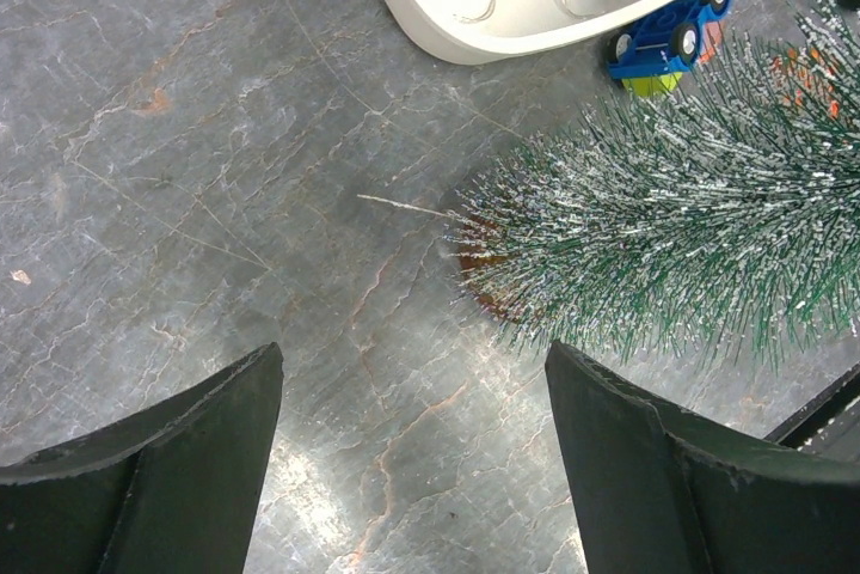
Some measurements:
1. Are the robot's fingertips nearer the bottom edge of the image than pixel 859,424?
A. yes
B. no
B
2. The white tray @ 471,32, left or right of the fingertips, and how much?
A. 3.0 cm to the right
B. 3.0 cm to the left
A
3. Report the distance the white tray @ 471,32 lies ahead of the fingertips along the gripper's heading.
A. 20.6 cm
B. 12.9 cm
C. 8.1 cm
A
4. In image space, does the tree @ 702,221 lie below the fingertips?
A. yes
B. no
B
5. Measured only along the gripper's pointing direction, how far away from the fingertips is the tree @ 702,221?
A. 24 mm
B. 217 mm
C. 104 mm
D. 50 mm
D
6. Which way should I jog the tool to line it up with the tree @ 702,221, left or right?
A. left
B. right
B
